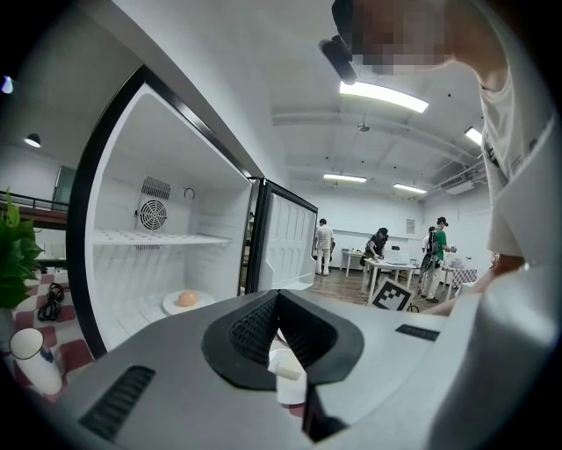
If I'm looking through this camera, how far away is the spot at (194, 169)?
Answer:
0.30 m.
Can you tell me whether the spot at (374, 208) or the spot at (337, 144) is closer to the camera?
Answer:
The spot at (337, 144).
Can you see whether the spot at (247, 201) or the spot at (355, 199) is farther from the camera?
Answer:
The spot at (355, 199).
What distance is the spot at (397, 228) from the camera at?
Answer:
4.12 m.
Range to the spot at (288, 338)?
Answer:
0.09 m.
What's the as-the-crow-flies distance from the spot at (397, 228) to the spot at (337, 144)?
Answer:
3.96 m.
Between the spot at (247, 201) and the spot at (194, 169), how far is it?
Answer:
0.18 m.
